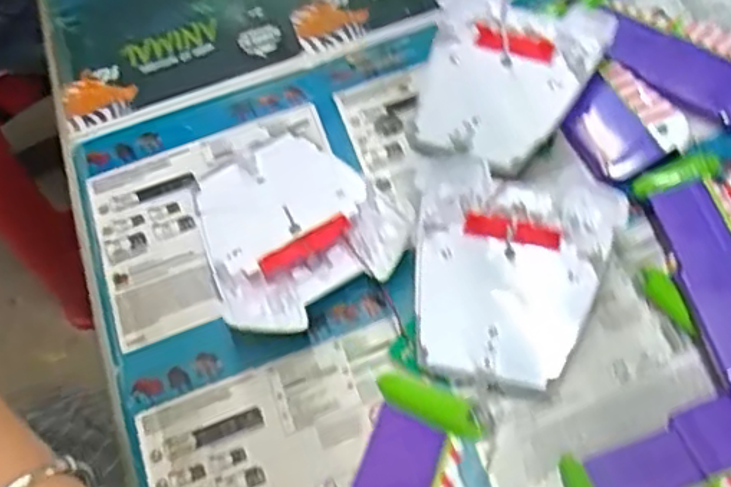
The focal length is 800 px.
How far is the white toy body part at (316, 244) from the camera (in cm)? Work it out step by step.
Opposite edges: (198, 230), (412, 230)
Physical size ≈ 11.1 cm
Size in pixels = 412 - 198 = 214 px
Depth = focal length * physical size / size in pixels = 800 * 11.1 / 214 = 41.5 cm
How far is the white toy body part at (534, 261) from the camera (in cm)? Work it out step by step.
Opposite edges: (540, 174), (540, 395)
Physical size ≈ 10.8 cm
Size in pixels = 395 - 174 = 221 px
Depth = focal length * physical size / size in pixels = 800 * 10.8 / 221 = 39.1 cm
